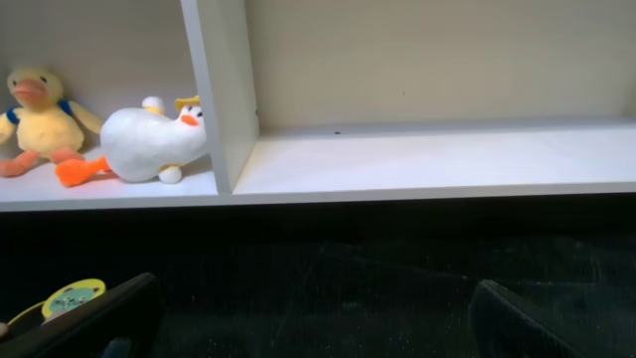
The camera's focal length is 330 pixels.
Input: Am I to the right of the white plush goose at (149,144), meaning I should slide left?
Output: yes
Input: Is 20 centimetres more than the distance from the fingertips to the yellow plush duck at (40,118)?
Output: no
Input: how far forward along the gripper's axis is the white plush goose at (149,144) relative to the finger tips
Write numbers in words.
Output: twenty-two centimetres
